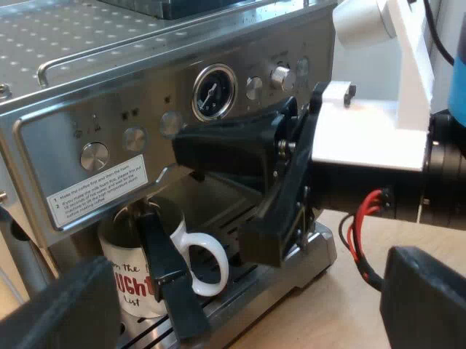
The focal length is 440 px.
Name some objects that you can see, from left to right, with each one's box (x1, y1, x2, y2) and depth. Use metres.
1. silver espresso machine: [0, 0, 336, 349]; 0.264 m
2. white mug: [98, 198, 229, 318]; 0.399 m
3. black portafilter: [135, 206, 210, 348]; 0.295 m

